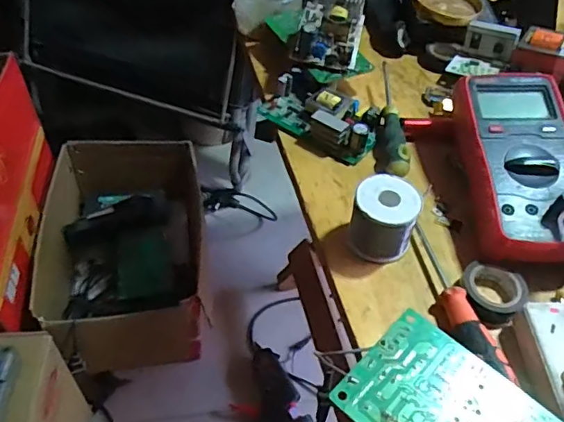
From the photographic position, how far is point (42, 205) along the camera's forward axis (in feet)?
2.937

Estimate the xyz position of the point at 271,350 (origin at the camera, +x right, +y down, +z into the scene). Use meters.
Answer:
(-0.019, 0.247, 0.942)

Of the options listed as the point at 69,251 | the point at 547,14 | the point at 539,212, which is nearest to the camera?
the point at 539,212

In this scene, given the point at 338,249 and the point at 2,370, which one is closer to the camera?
the point at 338,249

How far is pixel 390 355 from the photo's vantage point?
1.124 feet

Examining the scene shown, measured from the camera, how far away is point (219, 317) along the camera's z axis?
0.960 metres

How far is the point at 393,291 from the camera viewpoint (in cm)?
42.3

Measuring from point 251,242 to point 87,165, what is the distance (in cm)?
36.2

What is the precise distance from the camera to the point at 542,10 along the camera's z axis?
0.618 m

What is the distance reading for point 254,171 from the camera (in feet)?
3.752

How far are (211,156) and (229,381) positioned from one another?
1.774ft

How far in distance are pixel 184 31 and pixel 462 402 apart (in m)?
1.226

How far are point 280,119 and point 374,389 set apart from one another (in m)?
0.304

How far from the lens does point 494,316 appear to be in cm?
39.3

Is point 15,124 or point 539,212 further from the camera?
point 15,124

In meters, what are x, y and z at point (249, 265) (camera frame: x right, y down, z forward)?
(-0.067, 0.110, 1.075)

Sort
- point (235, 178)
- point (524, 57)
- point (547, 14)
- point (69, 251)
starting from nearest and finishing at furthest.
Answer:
point (524, 57) < point (547, 14) < point (69, 251) < point (235, 178)

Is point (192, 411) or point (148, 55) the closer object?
point (192, 411)

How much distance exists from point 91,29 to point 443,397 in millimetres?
1117

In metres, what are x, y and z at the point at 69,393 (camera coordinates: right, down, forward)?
(-0.293, 0.251, 0.730)

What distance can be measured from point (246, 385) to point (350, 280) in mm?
550

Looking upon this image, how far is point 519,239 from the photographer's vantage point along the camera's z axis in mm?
407

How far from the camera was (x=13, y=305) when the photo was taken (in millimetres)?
775
